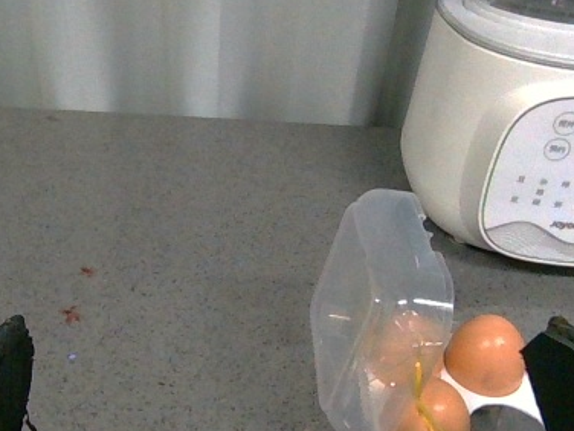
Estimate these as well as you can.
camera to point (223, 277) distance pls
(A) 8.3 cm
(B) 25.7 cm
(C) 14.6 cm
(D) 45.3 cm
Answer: (D)
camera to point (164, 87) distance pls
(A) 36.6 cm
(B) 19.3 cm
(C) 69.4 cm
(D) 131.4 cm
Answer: (C)
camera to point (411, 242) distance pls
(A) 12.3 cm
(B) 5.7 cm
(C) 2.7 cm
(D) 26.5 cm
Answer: (D)
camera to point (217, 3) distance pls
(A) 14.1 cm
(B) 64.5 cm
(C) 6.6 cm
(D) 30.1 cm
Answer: (B)
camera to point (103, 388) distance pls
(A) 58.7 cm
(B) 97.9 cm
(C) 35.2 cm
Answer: (C)
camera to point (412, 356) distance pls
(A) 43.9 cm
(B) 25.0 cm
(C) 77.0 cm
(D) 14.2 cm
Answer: (B)
